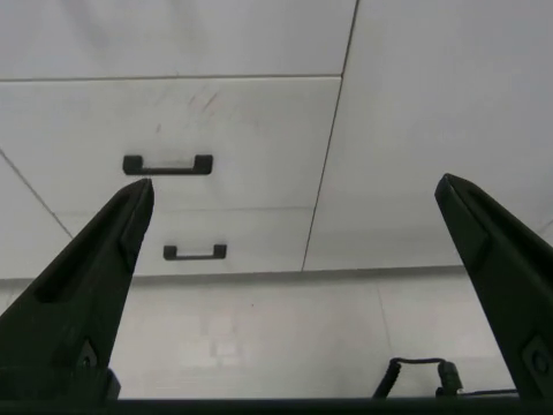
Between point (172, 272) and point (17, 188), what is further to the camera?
point (172, 272)

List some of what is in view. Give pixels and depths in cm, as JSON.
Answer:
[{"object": "drawer fronts", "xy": [168, 127], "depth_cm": 39.5}]

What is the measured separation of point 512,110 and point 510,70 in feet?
0.179

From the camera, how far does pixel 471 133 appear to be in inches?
16.67

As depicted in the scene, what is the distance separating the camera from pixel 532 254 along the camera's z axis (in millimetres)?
95

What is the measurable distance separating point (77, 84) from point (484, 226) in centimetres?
36.9

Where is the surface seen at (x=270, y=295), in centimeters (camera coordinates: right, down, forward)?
(-1.4, 17.9, 76.7)

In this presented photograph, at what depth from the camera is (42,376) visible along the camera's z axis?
65 millimetres

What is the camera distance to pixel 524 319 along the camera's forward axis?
3.50 inches

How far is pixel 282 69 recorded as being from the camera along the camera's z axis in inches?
13.56

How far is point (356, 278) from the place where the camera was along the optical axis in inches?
31.34

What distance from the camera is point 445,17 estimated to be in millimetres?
312

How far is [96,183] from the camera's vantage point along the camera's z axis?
467 mm

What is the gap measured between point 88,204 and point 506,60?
50.8 cm

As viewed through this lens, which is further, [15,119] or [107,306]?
[15,119]

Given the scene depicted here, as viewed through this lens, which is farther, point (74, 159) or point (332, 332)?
point (332, 332)

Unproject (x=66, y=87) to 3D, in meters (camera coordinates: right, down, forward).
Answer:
(-0.200, -0.114, 0.353)

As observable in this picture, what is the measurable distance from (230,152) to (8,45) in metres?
0.223
